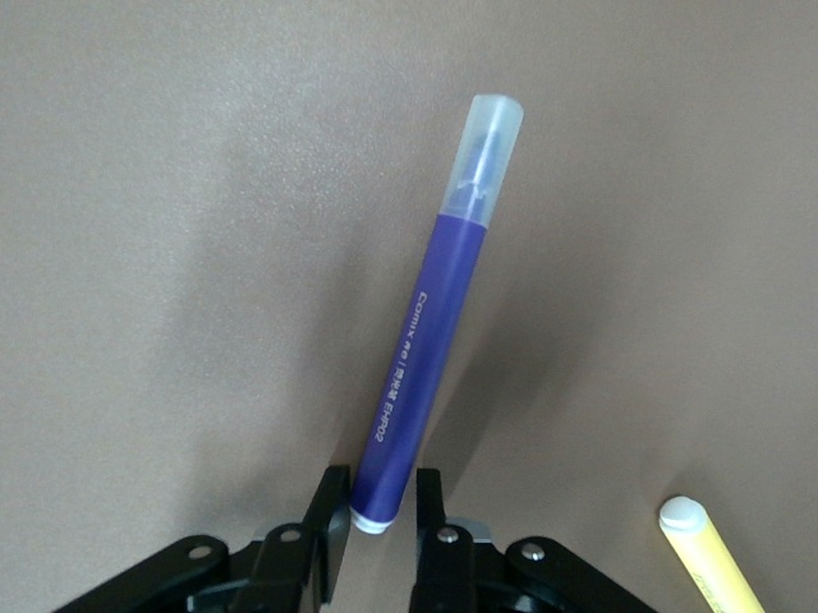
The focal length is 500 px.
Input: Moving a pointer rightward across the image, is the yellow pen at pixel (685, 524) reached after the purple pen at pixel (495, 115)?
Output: yes
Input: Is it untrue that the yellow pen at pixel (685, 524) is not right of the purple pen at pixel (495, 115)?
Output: yes
